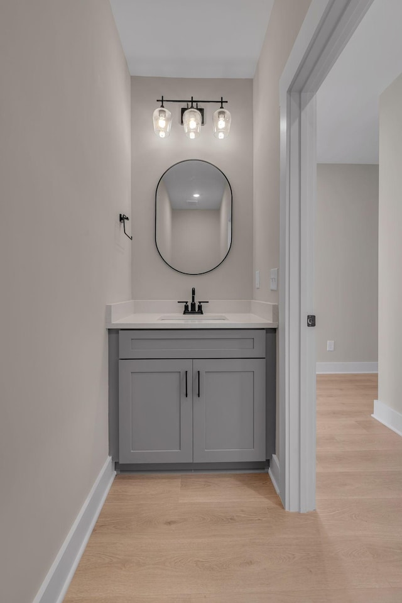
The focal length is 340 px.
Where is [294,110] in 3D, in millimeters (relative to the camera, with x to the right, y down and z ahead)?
(441, -896, 1577)

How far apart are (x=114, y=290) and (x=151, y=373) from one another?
0.54 m

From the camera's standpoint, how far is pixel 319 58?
4.43 ft

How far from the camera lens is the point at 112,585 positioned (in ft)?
3.88

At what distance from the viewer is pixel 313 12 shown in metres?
1.25

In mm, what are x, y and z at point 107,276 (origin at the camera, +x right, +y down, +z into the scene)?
(-515, -138, 1843)

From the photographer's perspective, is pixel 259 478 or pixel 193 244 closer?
pixel 259 478

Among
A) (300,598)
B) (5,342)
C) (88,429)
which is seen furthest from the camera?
(88,429)

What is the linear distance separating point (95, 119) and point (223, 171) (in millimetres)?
1178

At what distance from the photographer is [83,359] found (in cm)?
144

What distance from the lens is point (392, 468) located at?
6.53 feet

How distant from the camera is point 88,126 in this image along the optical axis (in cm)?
153

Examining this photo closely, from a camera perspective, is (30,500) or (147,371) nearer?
(30,500)

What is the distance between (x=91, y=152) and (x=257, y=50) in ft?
4.90

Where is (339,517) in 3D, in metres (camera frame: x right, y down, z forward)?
(0.63, 0.99, 1.53)

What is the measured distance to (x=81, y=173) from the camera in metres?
1.42

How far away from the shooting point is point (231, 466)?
1.96m

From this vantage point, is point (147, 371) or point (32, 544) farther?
point (147, 371)

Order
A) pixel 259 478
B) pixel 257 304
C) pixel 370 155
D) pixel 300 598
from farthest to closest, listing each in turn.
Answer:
pixel 370 155, pixel 257 304, pixel 259 478, pixel 300 598

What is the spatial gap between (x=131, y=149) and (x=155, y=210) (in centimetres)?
49

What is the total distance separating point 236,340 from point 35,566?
128cm

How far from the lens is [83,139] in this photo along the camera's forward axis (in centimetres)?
146

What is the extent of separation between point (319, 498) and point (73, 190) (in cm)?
184
